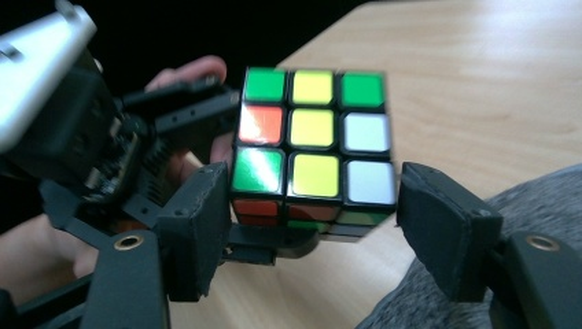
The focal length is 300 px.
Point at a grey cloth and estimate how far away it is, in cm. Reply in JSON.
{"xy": [538, 206], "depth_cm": 17.1}
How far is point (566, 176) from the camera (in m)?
0.19
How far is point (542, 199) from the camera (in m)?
0.17
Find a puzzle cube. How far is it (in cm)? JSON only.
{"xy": [312, 181], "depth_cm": 10.0}
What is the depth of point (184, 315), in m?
0.23
